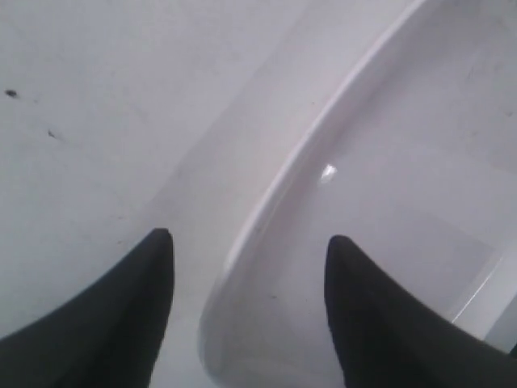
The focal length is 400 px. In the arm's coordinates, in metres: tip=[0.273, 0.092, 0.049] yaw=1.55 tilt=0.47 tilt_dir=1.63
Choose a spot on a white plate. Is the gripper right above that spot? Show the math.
White plate: at (388, 162)
Going straight down, the gripper lands at: (196, 214)
Gap right in the picture ≈ 0.105 m
Gap up in the picture ≈ 0.011 m
Picture right, in the arm's axes = (cos(yaw), sin(yaw)) = (cos(1.55), sin(1.55)) = (0.021, 1.000)
Picture up, in the arm's axes = (-sin(yaw), cos(yaw)) = (-1.000, 0.021)
Move = gap right × picture right + gap up × picture up = 0.105 × (0.021, 1.000) + 0.011 × (-1.000, 0.021) = (-0.009, 0.105) m
Goal = tip + move = (0.273, 0.092) + (-0.009, 0.105) = (0.264, 0.197) m
Length of the move = √((-0.009)² + 0.105²) = 0.105 m
Lined up (within 0.02 m)? 0.105 ≥ 0.02, so no
